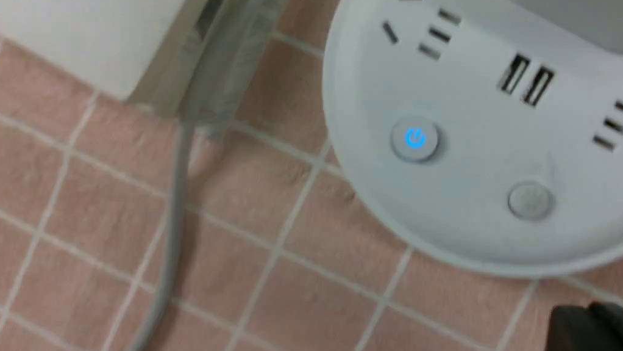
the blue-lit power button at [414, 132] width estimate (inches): 0.6
